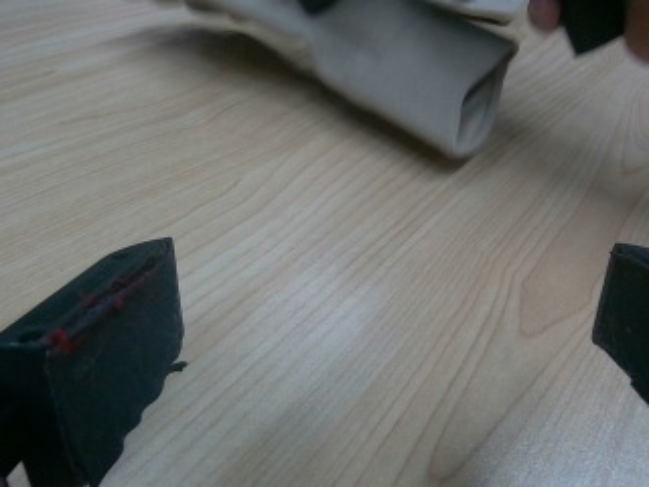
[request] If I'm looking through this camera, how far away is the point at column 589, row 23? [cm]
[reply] Somewhere near 17.3 cm.
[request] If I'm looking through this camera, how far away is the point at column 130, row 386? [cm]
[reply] Somewhere near 7.2 cm.
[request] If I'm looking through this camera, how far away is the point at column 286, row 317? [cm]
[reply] Somewhere near 14.6 cm.
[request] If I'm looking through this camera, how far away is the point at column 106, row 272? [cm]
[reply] Somewhere near 7.3 cm.
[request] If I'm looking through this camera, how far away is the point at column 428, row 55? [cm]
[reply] Somewhere near 19.8 cm.
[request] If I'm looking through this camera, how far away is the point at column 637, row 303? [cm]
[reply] Somewhere near 7.6 cm.
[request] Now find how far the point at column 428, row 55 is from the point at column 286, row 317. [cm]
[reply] I get 13.6 cm.
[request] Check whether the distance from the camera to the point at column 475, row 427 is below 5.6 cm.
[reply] nope
